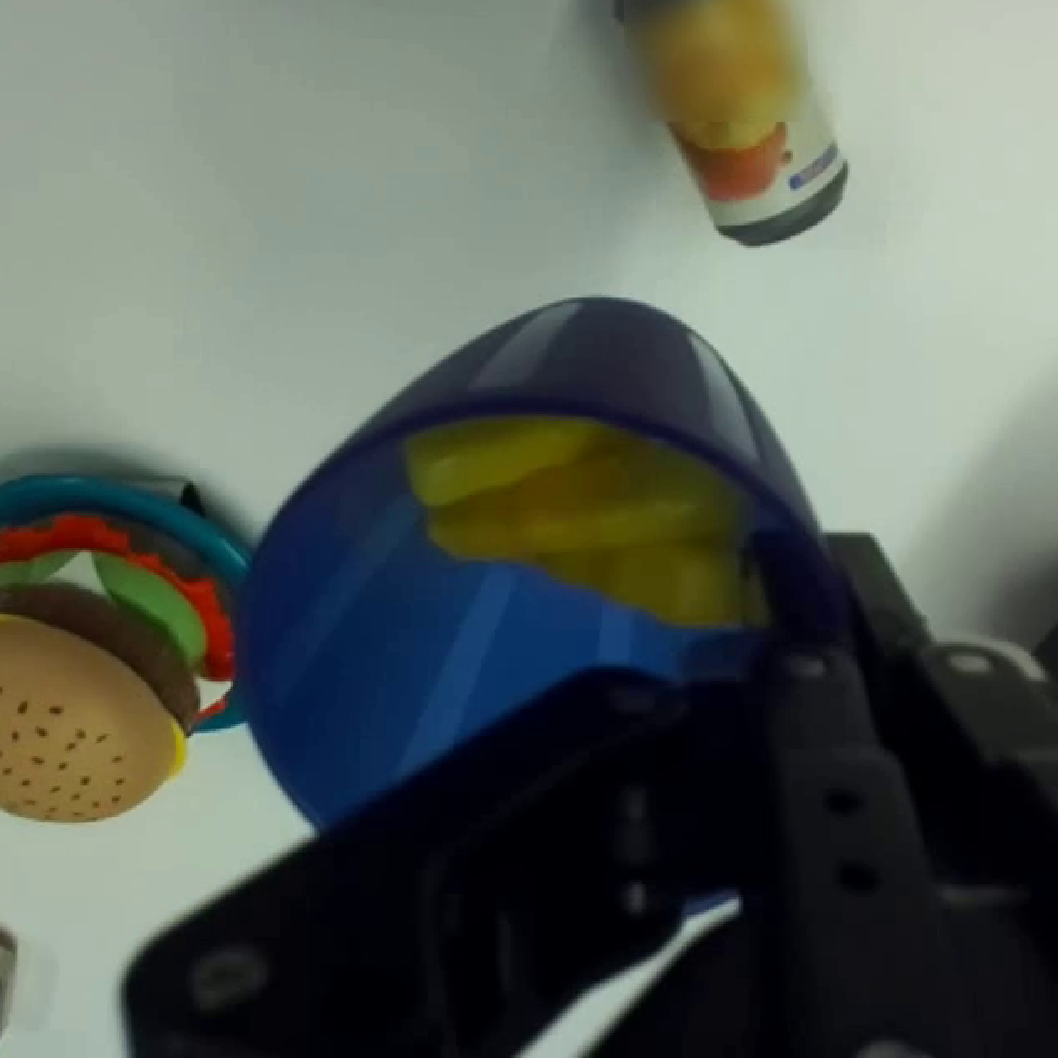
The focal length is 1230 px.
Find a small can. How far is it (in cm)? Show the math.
Pixel: (698, 4)
Endpoints: (663, 116), (804, 58)
Apparent span = sqrt((804 - 663)^2 + (116 - 58)^2) = 152 px
Real span: about 2.7 cm
Depth = focal length * real span / apparent span = 1230 * 2.7 / 152 = 21.8 cm
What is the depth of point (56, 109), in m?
0.266
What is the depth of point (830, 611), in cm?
14.3
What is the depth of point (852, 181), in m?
0.249
